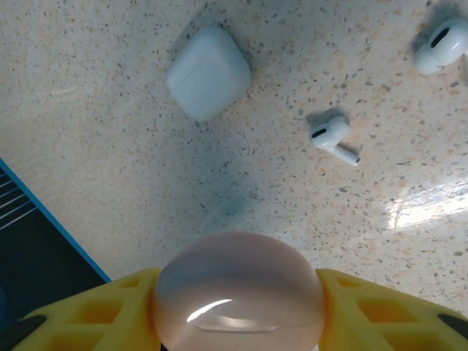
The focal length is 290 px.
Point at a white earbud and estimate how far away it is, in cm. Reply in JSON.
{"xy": [447, 45], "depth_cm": 11.2}
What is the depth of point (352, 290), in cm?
7.4
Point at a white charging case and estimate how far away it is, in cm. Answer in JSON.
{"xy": [208, 76], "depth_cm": 17.2}
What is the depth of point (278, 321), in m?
0.072
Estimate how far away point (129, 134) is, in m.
0.278
